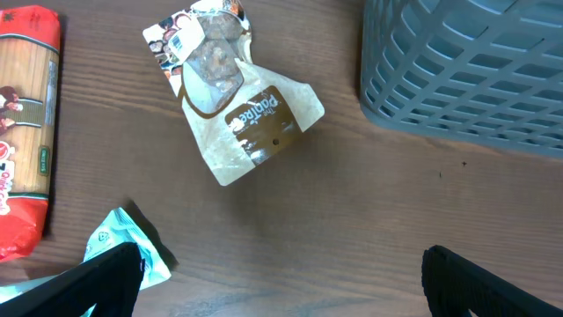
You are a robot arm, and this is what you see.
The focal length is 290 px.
Q: Which is closer to the camera if you compare the spot at pixel (546, 158) and the spot at pixel (533, 279)?
A: spot at pixel (533, 279)
Q: Could you work out the distance between the spot at pixel (361, 246) and the spot at pixel (59, 47)? Use millimetres. No need to be exact. Digits only.
A: 434
Q: How far apart, point to point, are the spot at pixel (49, 55) and the spot at pixel (91, 137)? Use millimetres. No need to be exact. Digits only.
A: 112
Q: How far away from the viewer does the spot at pixel (361, 246) sit? Use millimetres. No need to be exact. Digits only.
A: 313
